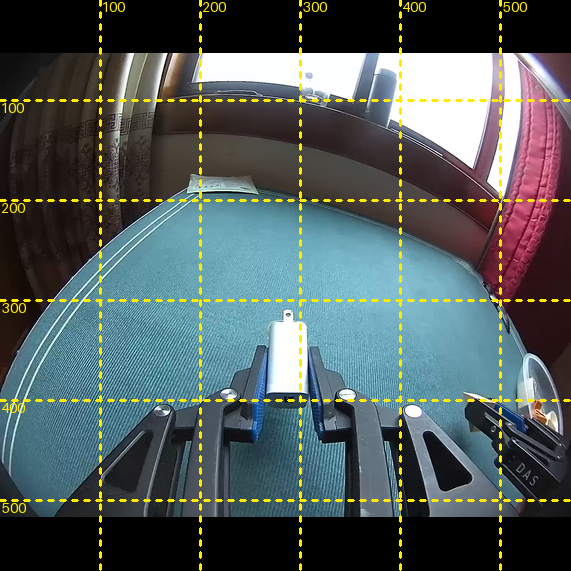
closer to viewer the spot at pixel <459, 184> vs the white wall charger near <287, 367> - the white wall charger near <287, 367>
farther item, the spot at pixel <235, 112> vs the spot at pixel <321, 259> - the spot at pixel <235, 112>
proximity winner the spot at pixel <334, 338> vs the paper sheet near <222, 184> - the spot at pixel <334, 338>
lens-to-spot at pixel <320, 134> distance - 0.41 m
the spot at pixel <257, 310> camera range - 0.19 m
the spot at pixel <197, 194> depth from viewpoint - 0.36 m
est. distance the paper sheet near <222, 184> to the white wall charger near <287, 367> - 0.43 m
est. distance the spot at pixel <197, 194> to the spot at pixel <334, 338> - 0.36 m
